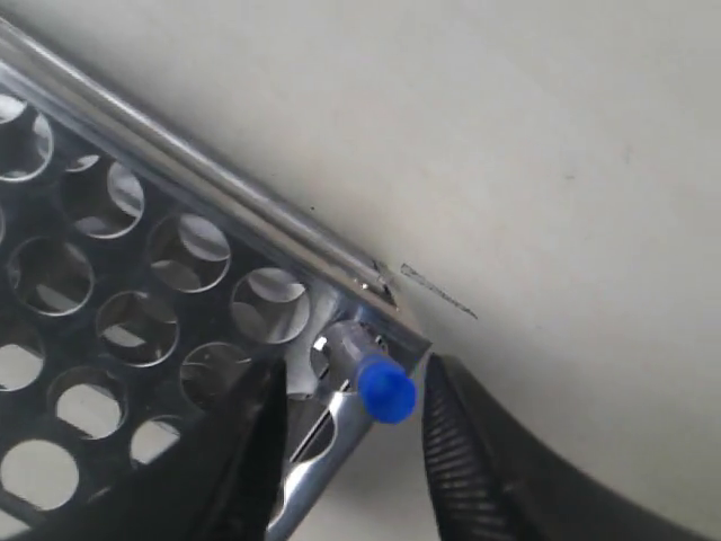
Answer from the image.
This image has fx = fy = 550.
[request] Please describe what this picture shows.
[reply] Two black gripper fingers are on either side of a blue-capped tube in the corner of a metal rack with round holes, which sits on a pale surface.
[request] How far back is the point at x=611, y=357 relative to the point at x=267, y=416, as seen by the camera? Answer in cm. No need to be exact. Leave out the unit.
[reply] 16
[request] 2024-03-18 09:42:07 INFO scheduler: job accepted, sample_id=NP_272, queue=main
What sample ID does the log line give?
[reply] The sample ID is NP_272.
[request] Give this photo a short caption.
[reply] Gripper at a blue-capped tube in a metal rack
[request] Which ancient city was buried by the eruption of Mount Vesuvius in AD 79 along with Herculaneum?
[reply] Pompeii was buried along with Herculaneum.
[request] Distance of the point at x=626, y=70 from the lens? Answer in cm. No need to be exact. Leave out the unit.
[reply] 23
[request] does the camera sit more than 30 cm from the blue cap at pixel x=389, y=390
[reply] No
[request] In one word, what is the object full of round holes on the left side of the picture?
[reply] Rack
